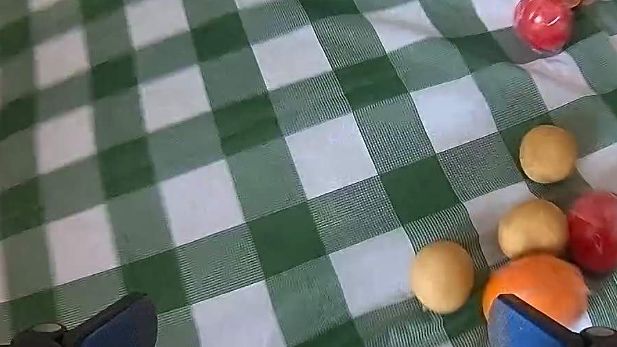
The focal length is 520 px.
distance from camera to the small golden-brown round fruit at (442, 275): 7 in
